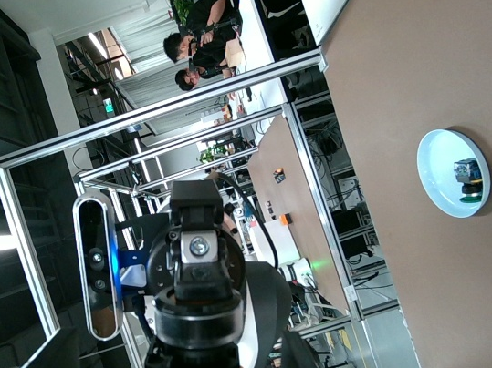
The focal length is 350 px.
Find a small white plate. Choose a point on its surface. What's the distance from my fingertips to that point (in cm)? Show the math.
Where the fingertips would meet: pixel (182, 339), depth ≈ 16.4 cm
Small white plate: pixel (444, 148), depth ≈ 70.0 cm
Forward = object depth − fingertip depth = 70.0 − 16.4 = 53.6 cm
Right of the fingertips ≈ 48.7 cm
Down from the fingertips ≈ -18.6 cm
Total distance = √(forward² + right² + down²) = √(53.6² + 48.7² + (-18.6)²) = 74.8 cm
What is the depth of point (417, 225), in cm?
90.7
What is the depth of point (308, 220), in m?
2.075
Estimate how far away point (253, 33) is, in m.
2.034
